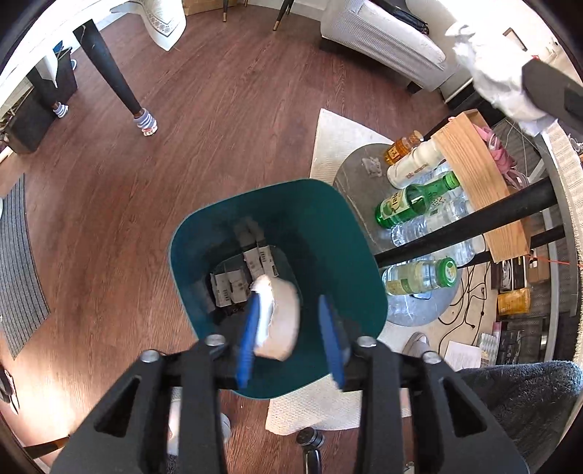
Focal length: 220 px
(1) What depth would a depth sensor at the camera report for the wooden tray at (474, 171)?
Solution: Approximately 24.3 centimetres.
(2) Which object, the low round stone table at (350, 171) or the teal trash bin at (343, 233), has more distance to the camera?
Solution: the low round stone table
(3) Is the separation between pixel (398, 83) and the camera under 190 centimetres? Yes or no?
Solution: yes
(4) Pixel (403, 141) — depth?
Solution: 45.7 centimetres or so.
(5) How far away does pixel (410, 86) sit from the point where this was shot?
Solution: Somewhere near 93.0 centimetres.
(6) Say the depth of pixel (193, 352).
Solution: It's about 6.7 centimetres away.
